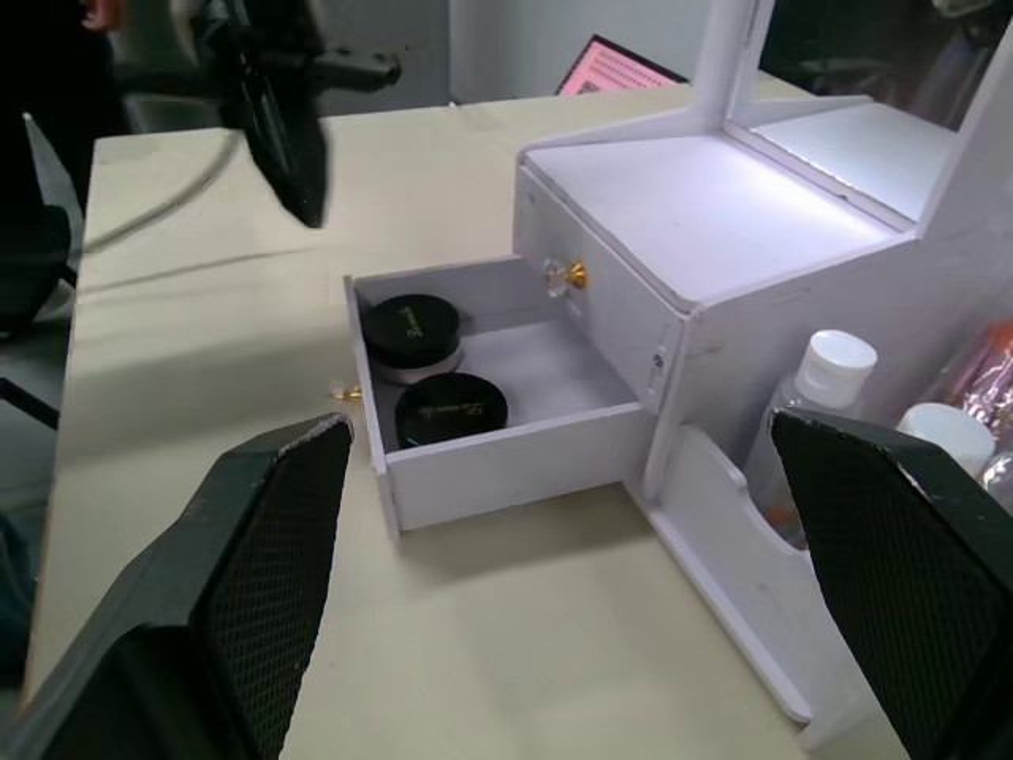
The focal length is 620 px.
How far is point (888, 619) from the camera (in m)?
0.074
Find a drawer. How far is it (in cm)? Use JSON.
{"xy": [578, 434], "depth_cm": 27.1}
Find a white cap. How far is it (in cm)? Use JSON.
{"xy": [839, 363], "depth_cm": 21.8}
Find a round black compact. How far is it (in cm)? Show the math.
Location: (455, 404)
Edge pixels: (397, 417), (502, 395)
Span in the image = sqrt((502 - 397)^2 + (417 - 395)^2) = 107 px
Actual span: about 5.0 cm
Distance = focal length * actual span / span in the image = 620 * 5.0 / 107 = 29.0 cm
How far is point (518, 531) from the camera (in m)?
0.286
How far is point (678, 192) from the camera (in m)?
0.294
